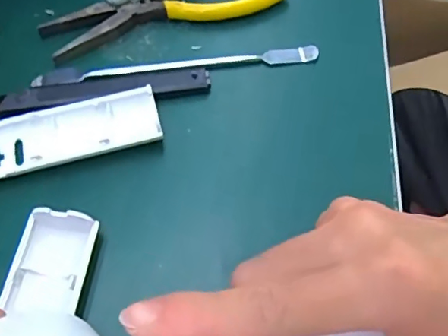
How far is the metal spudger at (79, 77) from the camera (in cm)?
30.8
